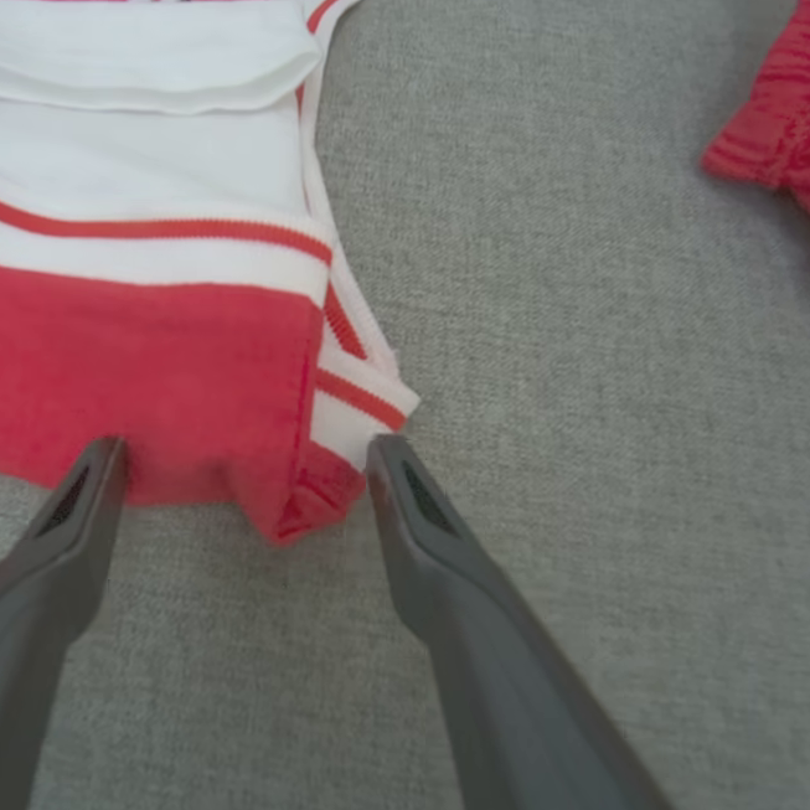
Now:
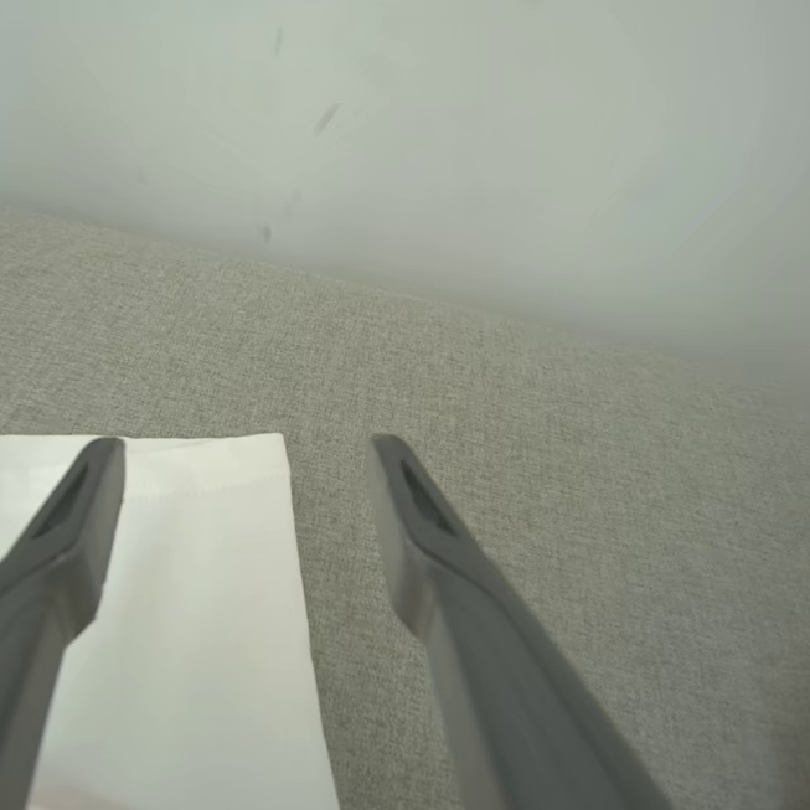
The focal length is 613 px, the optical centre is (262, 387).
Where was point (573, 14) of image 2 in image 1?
out of view
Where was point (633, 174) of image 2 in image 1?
out of view
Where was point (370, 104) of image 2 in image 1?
out of view
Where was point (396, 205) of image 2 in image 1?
out of view
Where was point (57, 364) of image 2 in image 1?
out of view
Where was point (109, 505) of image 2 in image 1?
on the gripper
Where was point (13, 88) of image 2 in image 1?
out of view
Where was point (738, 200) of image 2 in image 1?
out of view
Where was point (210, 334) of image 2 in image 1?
out of view
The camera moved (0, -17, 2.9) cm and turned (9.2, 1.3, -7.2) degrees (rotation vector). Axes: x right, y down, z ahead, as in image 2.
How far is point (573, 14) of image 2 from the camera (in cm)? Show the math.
In image 1: out of view, so can't triangulate
Depth ≈ 25.9 cm
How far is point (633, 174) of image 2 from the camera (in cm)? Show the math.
In image 1: out of view, so can't triangulate
Depth ≈ 30.4 cm
